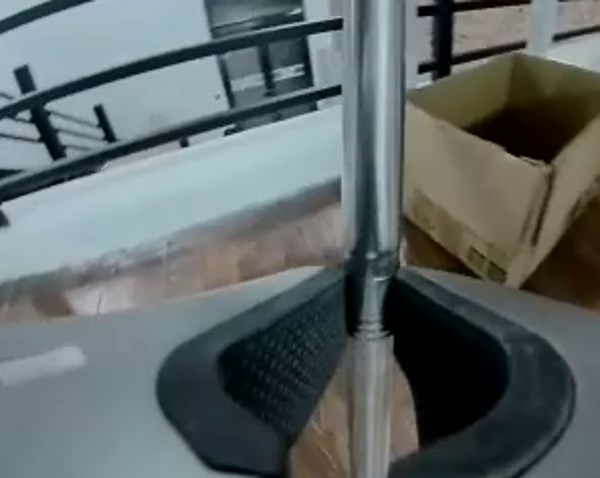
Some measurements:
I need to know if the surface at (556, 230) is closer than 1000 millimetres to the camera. Yes.
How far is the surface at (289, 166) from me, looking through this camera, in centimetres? Roughly 77.6 centimetres.
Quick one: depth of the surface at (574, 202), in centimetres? 42.8 centimetres.
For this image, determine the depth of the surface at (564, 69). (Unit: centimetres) About 45.0 centimetres.
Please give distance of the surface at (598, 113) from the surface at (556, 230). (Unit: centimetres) 31.3 centimetres or so.
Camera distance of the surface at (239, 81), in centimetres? The surface at (239, 81) sits about 574.5 centimetres away.
